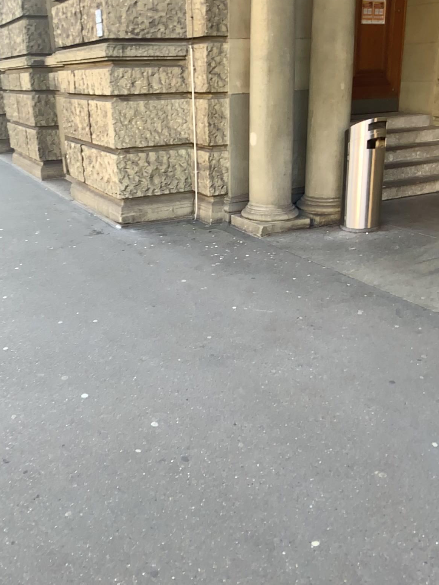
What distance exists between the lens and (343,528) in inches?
84.0

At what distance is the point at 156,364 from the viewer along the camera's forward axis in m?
3.31

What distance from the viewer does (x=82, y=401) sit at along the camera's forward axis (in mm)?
2937

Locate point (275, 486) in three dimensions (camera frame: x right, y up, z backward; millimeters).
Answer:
(214, -746, -2344)

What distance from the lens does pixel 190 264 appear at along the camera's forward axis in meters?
4.92

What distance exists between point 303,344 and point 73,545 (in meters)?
1.86

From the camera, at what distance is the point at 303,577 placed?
1.93 m

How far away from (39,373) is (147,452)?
0.98 m

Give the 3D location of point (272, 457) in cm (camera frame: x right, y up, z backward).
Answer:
(22, -68, -251)

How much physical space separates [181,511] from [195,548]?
0.19 metres

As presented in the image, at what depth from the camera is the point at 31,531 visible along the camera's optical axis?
210cm

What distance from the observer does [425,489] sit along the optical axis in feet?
7.64

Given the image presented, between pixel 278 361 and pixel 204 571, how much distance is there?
4.99ft

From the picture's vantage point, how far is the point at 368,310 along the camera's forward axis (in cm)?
394

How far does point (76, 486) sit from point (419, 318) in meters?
2.40

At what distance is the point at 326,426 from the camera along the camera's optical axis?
2.72 meters

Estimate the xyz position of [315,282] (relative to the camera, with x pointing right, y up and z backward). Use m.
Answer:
(0.71, 0.08, -4.45)
